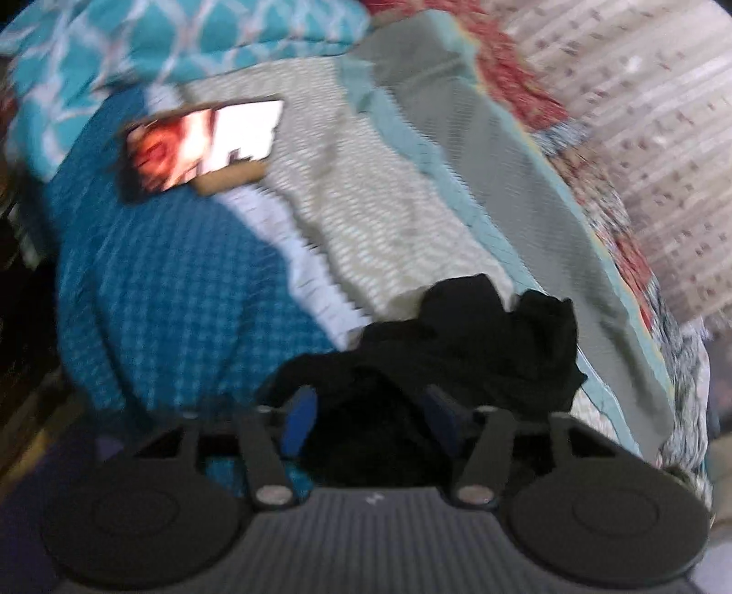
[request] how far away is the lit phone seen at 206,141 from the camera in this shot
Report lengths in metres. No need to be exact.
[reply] The lit phone seen at 206,141 sits about 0.23 m away.
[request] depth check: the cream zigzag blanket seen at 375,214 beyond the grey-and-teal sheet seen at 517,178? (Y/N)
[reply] N.
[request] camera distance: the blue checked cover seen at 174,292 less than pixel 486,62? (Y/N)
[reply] Y.
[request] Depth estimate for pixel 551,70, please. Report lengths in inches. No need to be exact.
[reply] It's 35 in away.
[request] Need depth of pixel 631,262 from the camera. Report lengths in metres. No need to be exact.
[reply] 0.92 m from the camera.
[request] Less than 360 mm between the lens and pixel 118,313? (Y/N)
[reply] Y.
